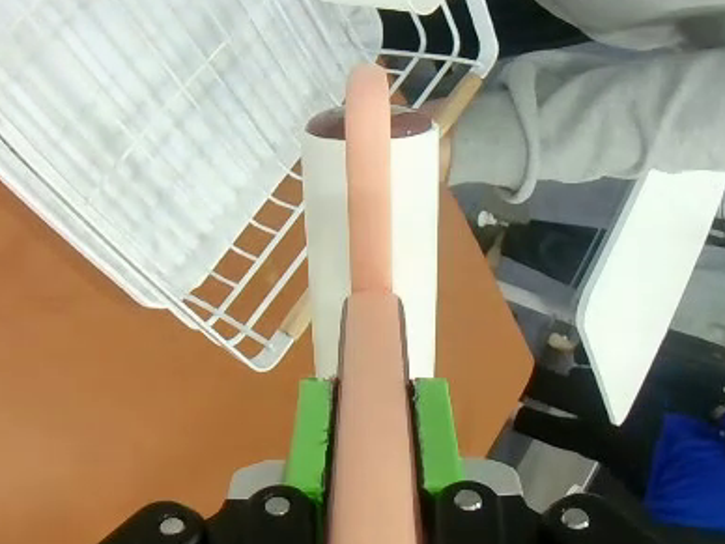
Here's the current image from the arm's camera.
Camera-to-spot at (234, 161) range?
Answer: 51.2 cm
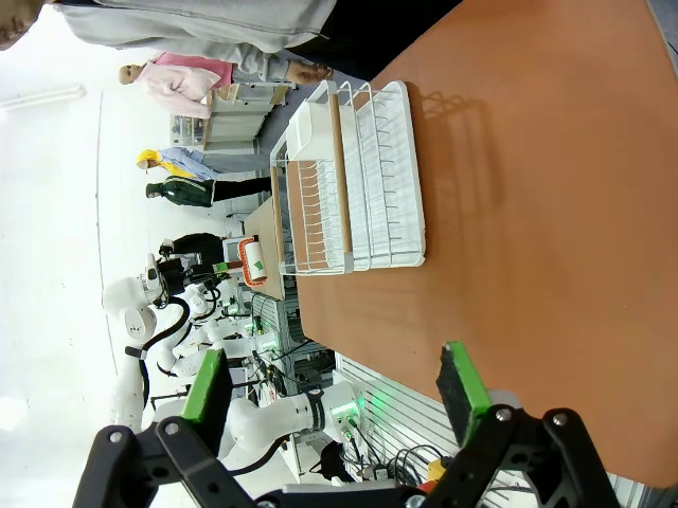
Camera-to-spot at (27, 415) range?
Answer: 286.0 cm
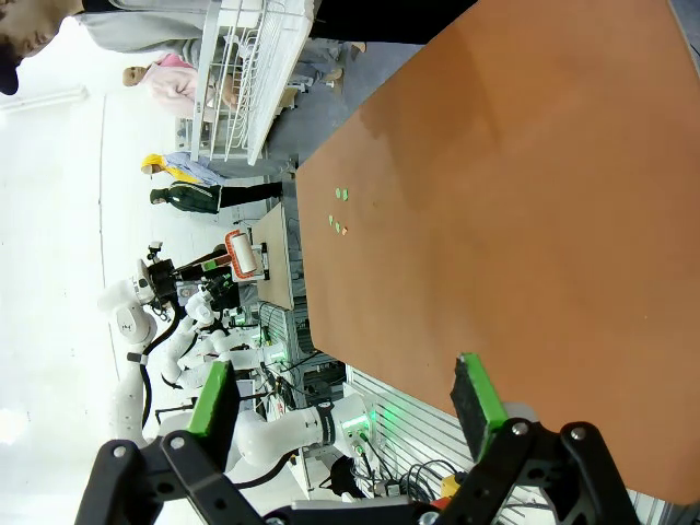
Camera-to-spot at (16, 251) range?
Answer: 303.1 cm
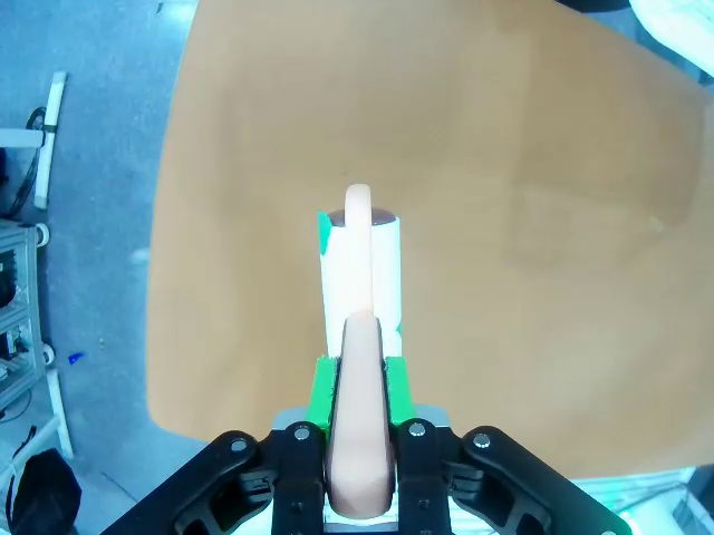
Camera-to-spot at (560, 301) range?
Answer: 41.7 cm
